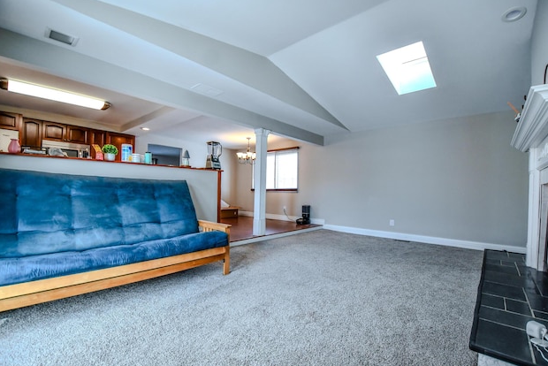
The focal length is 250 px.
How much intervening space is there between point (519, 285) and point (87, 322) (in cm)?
350

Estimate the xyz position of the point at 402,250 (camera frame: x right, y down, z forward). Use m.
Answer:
(2.10, 1.11, 4.01)

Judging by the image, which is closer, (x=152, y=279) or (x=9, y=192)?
(x=9, y=192)

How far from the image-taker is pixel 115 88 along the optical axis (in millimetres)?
2920

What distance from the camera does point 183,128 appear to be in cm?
583

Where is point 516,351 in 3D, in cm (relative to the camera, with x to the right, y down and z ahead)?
(124, 86, 124)

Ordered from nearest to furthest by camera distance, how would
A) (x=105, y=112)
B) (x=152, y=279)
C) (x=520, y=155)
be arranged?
(x=152, y=279)
(x=520, y=155)
(x=105, y=112)

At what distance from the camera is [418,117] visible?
15.3 ft

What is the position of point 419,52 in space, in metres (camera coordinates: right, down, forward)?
(2.13, -1.91, 3.61)

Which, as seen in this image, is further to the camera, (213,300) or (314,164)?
(314,164)

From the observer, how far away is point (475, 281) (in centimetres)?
263

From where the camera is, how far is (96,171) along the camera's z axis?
8.99 ft

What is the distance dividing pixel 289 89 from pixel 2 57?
318 cm

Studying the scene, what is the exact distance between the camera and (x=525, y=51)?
2.85 m

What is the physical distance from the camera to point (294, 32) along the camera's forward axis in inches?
110

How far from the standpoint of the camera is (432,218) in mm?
4600

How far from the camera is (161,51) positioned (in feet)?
8.08

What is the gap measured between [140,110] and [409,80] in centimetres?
487

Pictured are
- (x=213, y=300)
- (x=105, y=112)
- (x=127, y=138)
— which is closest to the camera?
(x=213, y=300)

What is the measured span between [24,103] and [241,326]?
18.4 feet

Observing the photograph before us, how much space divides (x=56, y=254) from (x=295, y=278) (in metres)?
2.18

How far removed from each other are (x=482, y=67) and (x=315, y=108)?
2.35 m
